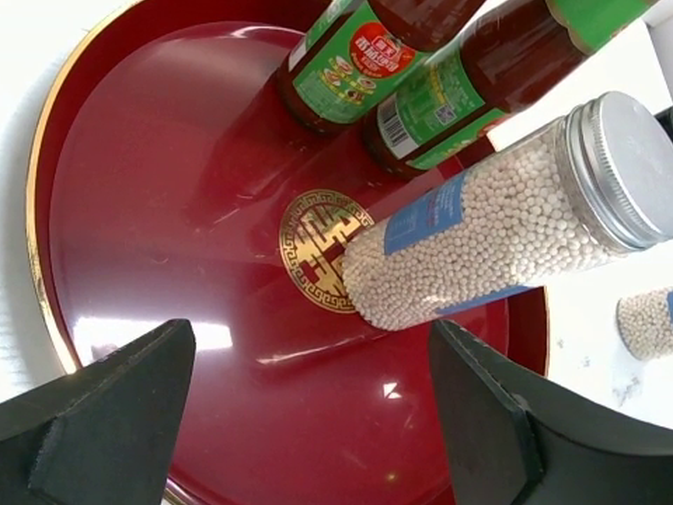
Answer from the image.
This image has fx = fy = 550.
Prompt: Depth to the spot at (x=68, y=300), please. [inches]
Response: approximately 8.2 inches

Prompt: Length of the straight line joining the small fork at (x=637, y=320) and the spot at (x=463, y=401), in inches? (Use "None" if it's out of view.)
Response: None

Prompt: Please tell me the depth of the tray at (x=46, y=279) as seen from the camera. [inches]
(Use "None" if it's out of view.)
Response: approximately 7.6 inches

